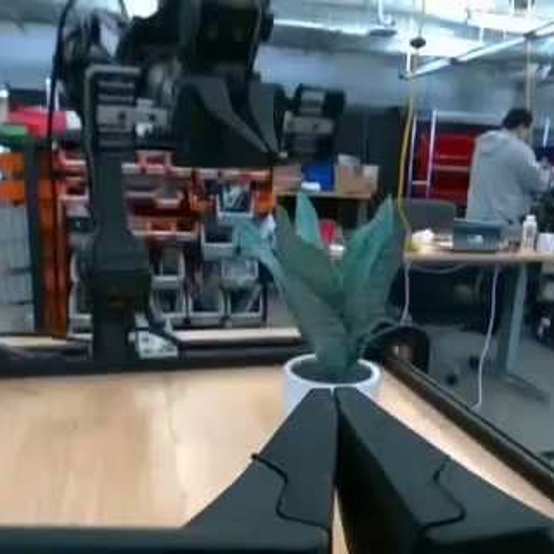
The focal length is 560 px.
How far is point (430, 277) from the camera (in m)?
2.807
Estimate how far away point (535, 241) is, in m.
2.593
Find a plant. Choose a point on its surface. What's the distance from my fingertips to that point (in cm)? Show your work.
Where the fingertips would meet: at (330, 408), depth ≈ 10.9 cm
Plant: at (333, 291), depth ≈ 48.3 cm
Ahead = object depth - fingertip depth = 48.3 - 10.9 = 37.4 cm
Right of the fingertips ≈ 3.9 cm
Down from the fingertips ≈ -3.7 cm
Distance = sqrt(ahead^2 + right^2 + down^2) = sqrt(37.4^2 + 3.9^2 + (-3.7)^2) = 37.8 cm
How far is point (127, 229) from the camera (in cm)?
70.1
